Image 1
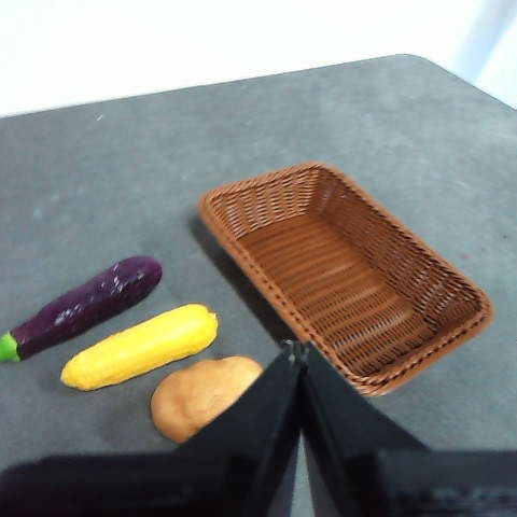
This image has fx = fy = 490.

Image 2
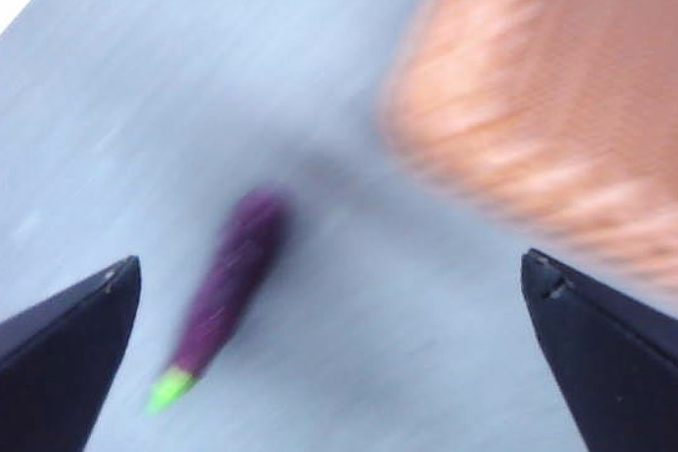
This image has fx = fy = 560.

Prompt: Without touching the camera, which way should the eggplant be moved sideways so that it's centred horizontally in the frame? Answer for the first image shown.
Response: Right.

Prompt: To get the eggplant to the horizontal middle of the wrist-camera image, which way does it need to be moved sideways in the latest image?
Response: Right.

